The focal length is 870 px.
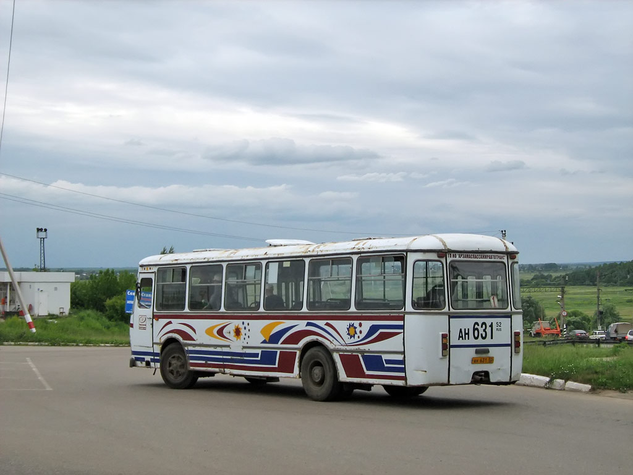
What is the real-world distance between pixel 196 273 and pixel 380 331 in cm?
547

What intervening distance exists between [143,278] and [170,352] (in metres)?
1.97

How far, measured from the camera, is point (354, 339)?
14547 millimetres

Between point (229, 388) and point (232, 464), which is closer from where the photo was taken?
point (232, 464)

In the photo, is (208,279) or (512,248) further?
(208,279)

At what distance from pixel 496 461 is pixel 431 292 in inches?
201

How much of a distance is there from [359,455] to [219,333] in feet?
27.8

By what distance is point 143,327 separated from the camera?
19.3m

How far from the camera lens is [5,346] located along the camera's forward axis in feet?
132

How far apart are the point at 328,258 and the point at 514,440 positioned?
5756 mm

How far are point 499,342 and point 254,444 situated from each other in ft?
18.4

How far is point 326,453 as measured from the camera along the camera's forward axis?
9.45 metres

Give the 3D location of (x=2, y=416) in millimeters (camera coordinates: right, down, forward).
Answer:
(-4730, 2698, 13156)

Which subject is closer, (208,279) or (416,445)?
(416,445)

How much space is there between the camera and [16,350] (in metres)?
35.6

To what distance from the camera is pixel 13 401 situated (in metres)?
15.5

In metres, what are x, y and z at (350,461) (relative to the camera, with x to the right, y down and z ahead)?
(0.35, 2.30, 8.97)

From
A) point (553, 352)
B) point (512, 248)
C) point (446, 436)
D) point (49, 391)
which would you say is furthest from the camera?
point (553, 352)

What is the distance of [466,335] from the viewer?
13.9 m

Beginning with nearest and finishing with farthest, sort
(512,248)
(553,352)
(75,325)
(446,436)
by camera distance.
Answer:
(446,436) → (512,248) → (553,352) → (75,325)

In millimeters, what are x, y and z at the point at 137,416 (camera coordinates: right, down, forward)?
(-2664, 2664, 12992)

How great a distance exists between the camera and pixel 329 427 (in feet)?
37.9

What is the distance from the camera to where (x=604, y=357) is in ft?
71.8
